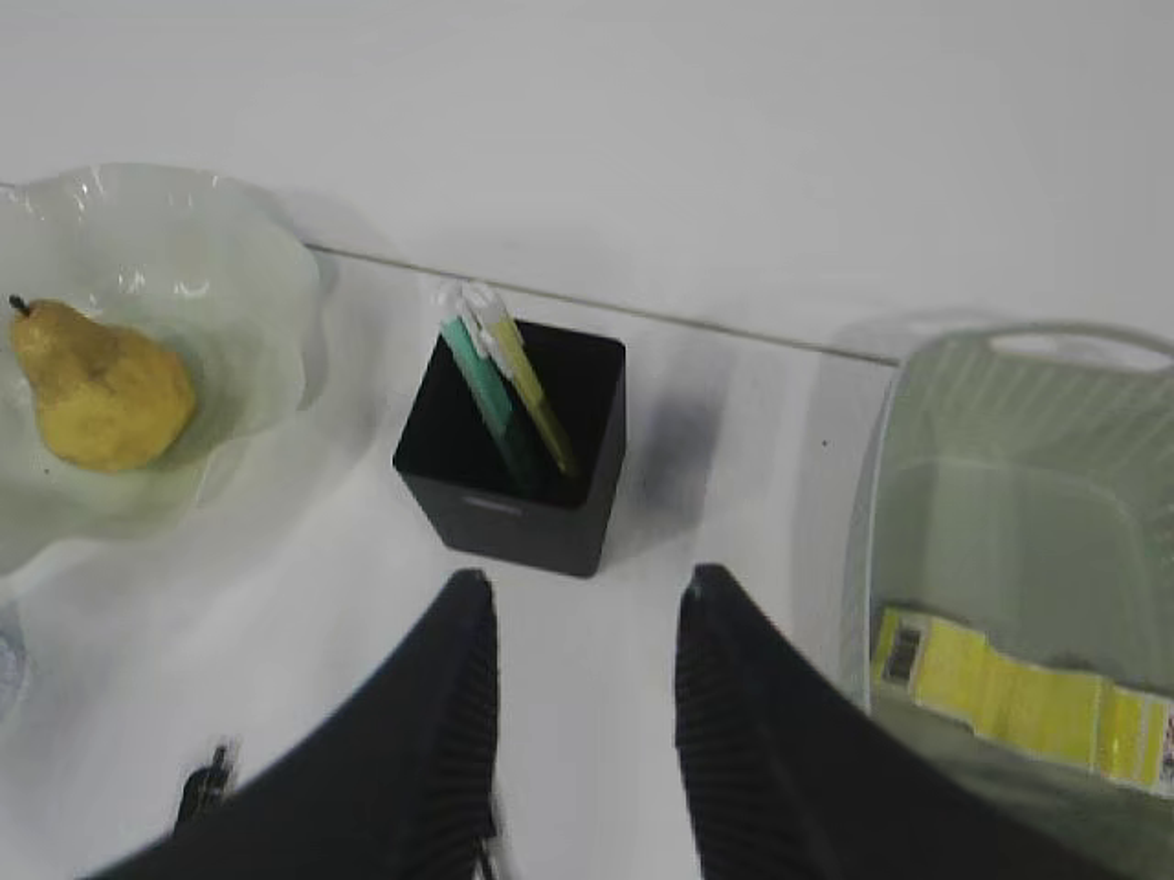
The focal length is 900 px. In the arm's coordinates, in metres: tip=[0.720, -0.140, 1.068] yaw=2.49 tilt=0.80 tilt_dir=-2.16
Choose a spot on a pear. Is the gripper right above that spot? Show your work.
Pear: at (116, 395)
Where the gripper would land: (619, 702)
Error right in the picture ≈ -0.219 m
Error up in the picture ≈ 0.134 m
Picture right, in the arm's axes = (cos(yaw), sin(yaw)) = (cos(2.49), sin(2.49)) = (-0.795, 0.606)
Picture up, in the arm's axes = (-sin(yaw), cos(yaw)) = (-0.606, -0.795)
Move = error right × picture right + error up × picture up = -0.219 × (-0.795, 0.606) + 0.134 × (-0.606, -0.795) = (0.093, -0.239) m
New position = tip + move = (0.720, -0.140) + (0.093, -0.239) = (0.813, -0.379) m
Distance to move = √(0.093² + (-0.239)²) = 0.256 m
Lined up (within 0.02 m)? 0.256 ≥ 0.02, so no
